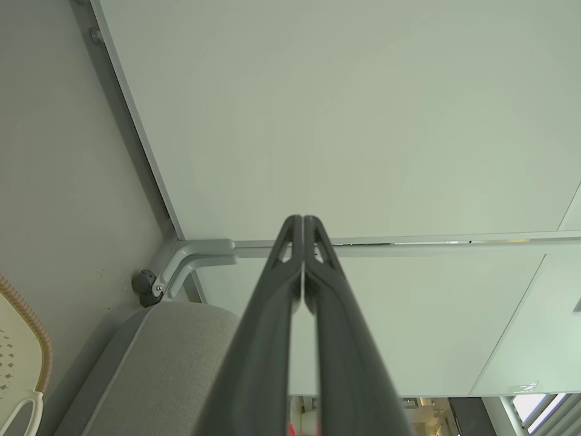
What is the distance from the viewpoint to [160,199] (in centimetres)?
95.5

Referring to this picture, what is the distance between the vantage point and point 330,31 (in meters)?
0.588

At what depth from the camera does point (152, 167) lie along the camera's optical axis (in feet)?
2.662

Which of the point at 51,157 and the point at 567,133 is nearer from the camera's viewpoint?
the point at 51,157

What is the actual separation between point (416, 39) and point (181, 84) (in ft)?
1.698

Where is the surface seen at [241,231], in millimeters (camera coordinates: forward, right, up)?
(930, -152, -40)

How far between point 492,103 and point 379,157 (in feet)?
0.893

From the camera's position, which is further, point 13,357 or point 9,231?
point 9,231

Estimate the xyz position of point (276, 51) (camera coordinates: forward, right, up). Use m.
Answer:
(0.618, -0.029, 0.356)

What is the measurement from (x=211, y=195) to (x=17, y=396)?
58.2 centimetres

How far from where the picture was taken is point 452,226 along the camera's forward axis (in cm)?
86.4

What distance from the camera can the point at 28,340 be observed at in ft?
1.266

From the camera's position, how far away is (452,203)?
81.6 centimetres

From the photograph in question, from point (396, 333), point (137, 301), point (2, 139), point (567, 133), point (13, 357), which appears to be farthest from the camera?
point (396, 333)

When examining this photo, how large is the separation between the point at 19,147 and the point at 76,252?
23.5 cm

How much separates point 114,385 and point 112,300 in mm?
243

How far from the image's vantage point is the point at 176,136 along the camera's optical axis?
751 millimetres

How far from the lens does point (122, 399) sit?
53.1 cm

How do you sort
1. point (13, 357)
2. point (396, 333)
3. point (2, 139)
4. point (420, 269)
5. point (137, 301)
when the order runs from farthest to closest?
1. point (396, 333)
2. point (420, 269)
3. point (137, 301)
4. point (2, 139)
5. point (13, 357)

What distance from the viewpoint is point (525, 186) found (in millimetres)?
765

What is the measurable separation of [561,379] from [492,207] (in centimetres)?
120.3

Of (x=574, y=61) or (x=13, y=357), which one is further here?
(x=574, y=61)

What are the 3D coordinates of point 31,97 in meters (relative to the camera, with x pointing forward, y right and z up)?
(0.528, -0.480, 0.223)
